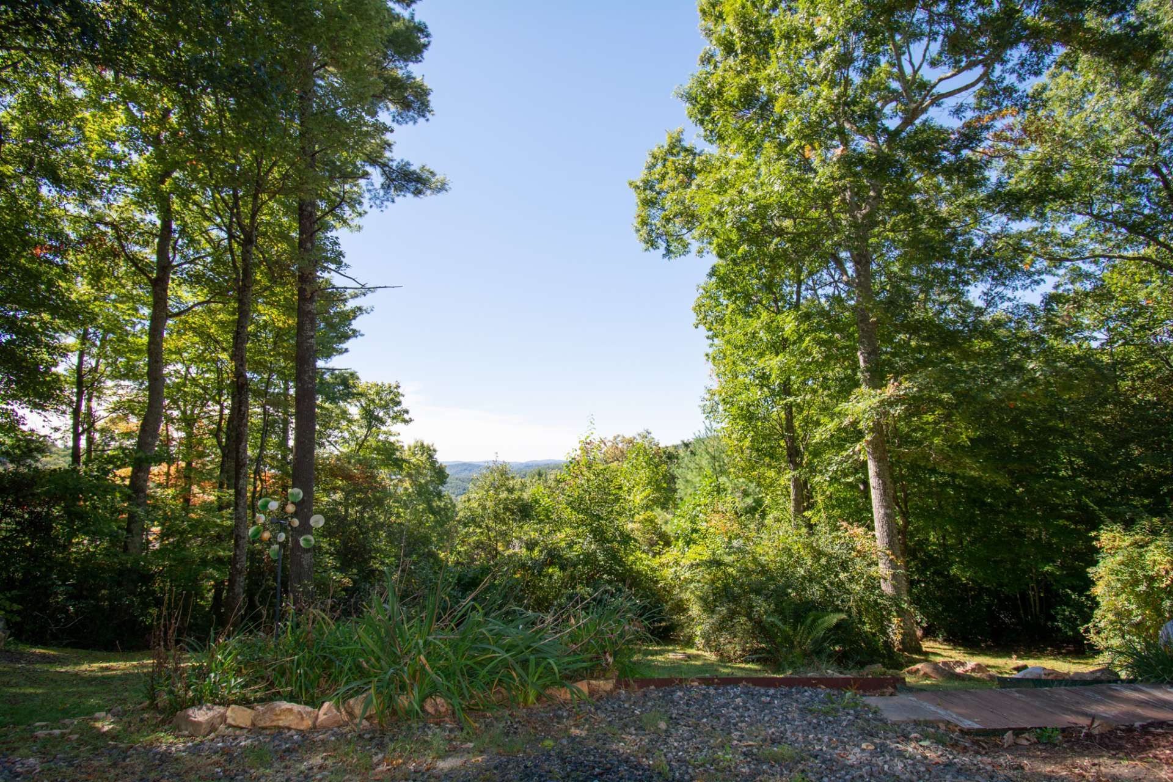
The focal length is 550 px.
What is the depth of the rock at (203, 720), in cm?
358.4
